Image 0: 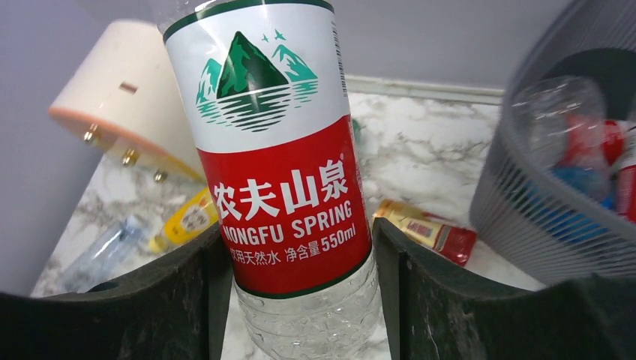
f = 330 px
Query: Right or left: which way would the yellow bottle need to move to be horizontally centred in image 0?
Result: Right.
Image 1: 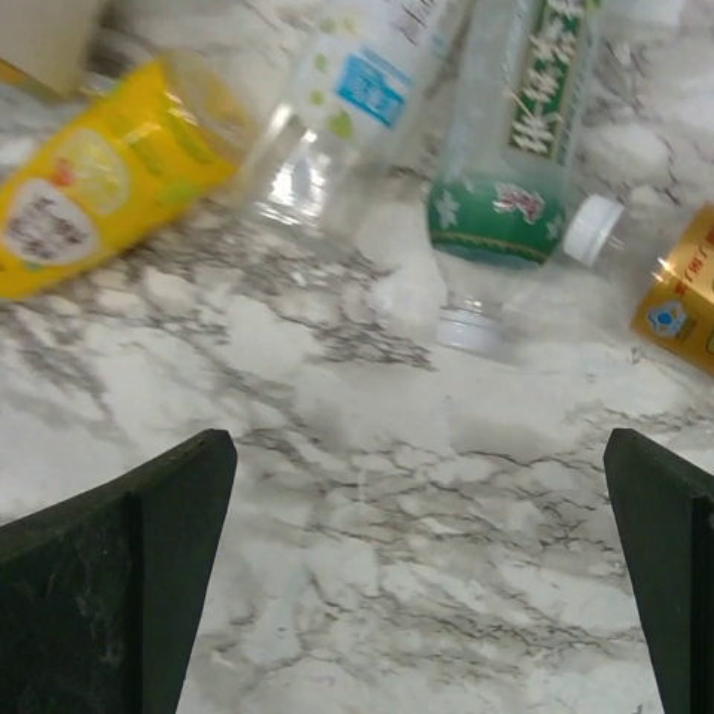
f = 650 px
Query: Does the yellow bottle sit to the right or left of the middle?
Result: Left.
